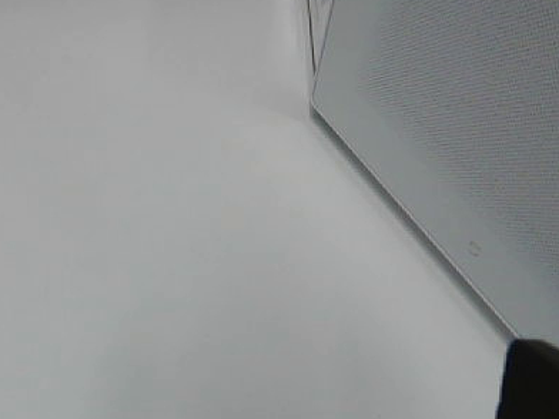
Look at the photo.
Between the spot at pixel x=77, y=34 and the spot at pixel x=501, y=241, what's closest to the camera? Reply in plain English.
Answer: Of the spot at pixel x=77, y=34 and the spot at pixel x=501, y=241, the shallower in depth is the spot at pixel x=501, y=241.
What is the range offset of the spot at pixel x=181, y=136 behind the spot at pixel x=482, y=372? Reply in plain English.
Answer: How much farther the spot at pixel x=181, y=136 is than the spot at pixel x=482, y=372 from the camera: 0.097m.
camera distance: the spot at pixel x=478, y=107 less than the spot at pixel x=388, y=94?
Answer: yes
If I'm looking through this camera, how far away is the spot at pixel x=365, y=193? Reply in plain English.
Answer: The spot at pixel x=365, y=193 sits 0.495m from the camera.
